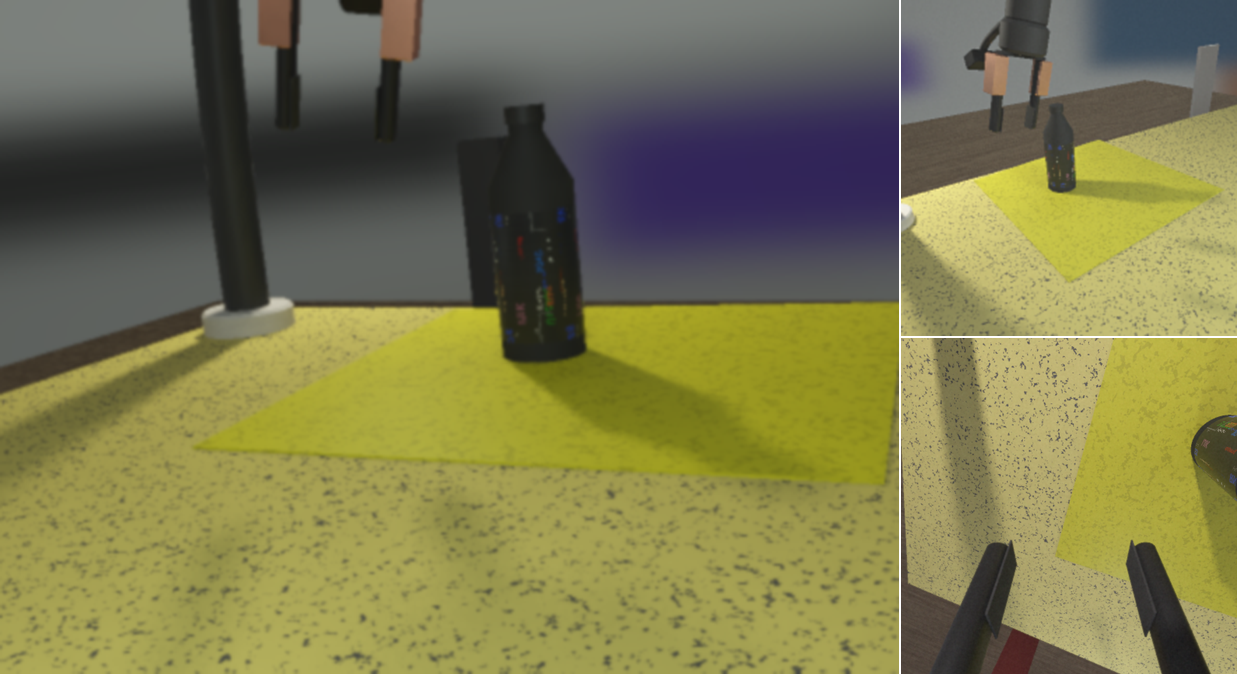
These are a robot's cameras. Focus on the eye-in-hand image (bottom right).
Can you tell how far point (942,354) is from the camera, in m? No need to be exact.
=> Point (942,354) sits about 0.26m away.
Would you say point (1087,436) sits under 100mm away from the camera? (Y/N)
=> N
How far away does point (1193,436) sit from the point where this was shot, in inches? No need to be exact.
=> Its depth is about 9in.
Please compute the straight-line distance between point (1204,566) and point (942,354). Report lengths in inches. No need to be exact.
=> My estimate is 18in.
